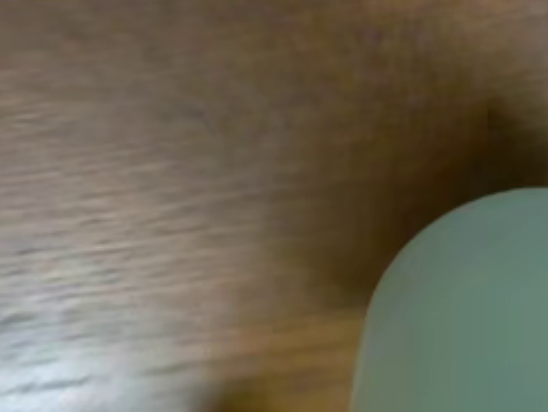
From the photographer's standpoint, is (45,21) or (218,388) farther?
(218,388)

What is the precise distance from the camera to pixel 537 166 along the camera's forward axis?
13.7 cm

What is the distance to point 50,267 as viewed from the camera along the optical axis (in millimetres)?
165

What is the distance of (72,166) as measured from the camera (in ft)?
0.501

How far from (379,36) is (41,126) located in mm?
69

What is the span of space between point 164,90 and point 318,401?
0.080 meters

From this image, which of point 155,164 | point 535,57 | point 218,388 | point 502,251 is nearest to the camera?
point 502,251

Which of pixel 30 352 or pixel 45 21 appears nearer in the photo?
pixel 45 21

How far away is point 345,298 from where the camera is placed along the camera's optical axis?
6.19 inches

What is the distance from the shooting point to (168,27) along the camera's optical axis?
137mm

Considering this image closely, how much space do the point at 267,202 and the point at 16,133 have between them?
0.169 ft

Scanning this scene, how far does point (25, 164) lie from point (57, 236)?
0.017 meters

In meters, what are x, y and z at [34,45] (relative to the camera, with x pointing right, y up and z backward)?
(-0.044, 0.029, -0.143)

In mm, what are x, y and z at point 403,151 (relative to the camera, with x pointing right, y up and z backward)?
(25, 10, -140)

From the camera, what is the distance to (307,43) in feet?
0.440

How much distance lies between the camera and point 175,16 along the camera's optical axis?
0.446ft

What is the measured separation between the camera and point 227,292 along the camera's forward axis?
161mm

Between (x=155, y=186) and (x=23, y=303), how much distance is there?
4.5 centimetres

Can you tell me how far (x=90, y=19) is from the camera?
5.45 inches

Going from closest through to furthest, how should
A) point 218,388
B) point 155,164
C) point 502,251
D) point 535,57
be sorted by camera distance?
point 502,251 < point 535,57 < point 155,164 < point 218,388

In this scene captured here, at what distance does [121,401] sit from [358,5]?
110 millimetres

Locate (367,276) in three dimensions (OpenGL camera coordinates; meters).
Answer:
(0.020, -0.015, -0.154)

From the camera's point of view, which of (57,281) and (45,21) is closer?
(45,21)
